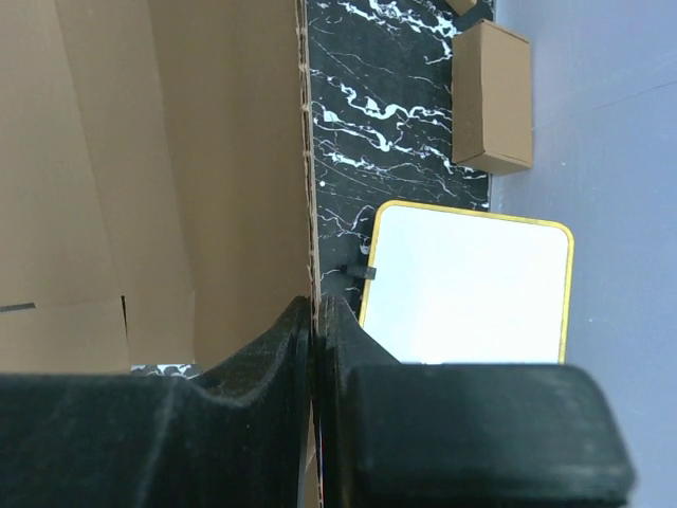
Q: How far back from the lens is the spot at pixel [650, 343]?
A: 16.5 in
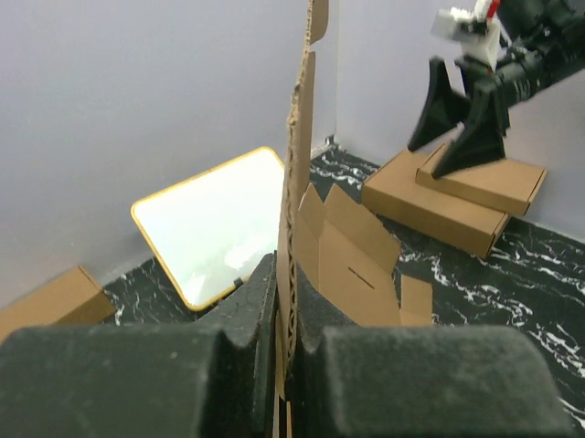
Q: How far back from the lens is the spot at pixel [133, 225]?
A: 26.8 in
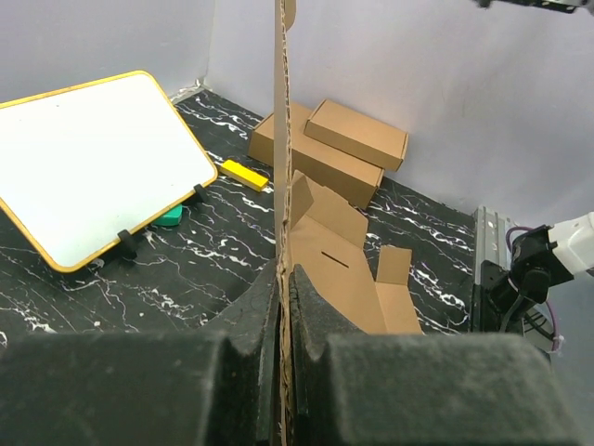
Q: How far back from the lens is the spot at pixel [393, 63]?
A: 29.0 in
